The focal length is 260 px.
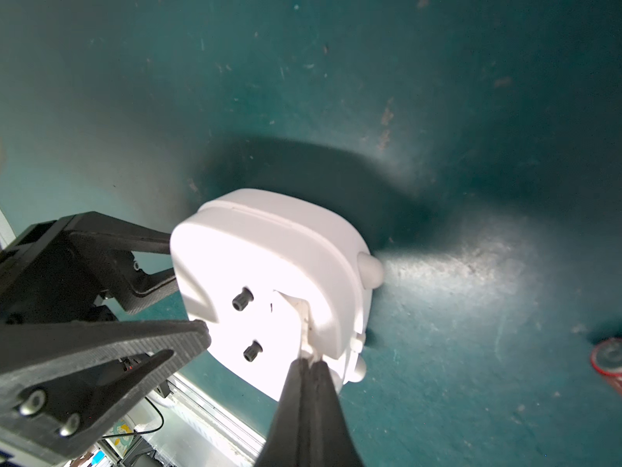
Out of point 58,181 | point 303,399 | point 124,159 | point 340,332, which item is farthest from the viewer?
point 58,181

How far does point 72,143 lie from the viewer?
0.21m

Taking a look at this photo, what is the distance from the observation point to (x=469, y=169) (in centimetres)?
9.1

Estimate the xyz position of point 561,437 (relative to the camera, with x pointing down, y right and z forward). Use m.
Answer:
(0.080, 0.105, 0.116)

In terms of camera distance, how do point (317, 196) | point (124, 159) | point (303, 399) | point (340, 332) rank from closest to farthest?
1. point (303, 399)
2. point (340, 332)
3. point (317, 196)
4. point (124, 159)

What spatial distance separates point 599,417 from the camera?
0.346ft

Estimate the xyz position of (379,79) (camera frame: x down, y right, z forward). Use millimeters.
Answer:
(-50, 24, 91)

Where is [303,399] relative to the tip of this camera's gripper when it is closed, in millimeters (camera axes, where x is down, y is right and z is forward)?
(-5, -3, -19)

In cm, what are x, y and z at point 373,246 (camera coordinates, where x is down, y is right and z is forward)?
(0.5, 2.8, 11.9)

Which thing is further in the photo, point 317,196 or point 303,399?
point 317,196

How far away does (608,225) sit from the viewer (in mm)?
81

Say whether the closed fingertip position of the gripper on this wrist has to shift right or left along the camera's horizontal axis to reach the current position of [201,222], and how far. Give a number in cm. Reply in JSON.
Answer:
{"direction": "left", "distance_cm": 4.6}

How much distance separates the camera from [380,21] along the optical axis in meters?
0.09

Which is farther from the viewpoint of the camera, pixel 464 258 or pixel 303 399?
pixel 464 258

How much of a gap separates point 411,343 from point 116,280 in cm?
16.9

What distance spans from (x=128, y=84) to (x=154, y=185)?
5.9cm

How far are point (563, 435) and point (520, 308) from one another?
6.1 centimetres

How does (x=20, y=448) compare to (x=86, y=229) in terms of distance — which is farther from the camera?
(x=86, y=229)

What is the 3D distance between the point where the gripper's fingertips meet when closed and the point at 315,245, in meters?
0.05

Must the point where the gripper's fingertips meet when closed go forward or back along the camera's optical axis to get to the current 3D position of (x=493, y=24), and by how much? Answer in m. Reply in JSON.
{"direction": "back", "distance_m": 0.021}

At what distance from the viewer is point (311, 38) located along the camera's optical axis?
0.10 metres

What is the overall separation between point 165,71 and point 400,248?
144 mm

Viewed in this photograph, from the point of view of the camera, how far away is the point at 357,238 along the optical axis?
115mm

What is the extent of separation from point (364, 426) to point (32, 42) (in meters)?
0.34

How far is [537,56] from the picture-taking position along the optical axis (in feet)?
0.24

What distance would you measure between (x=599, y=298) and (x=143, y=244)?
0.20 metres

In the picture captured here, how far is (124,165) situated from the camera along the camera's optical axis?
7.30 inches
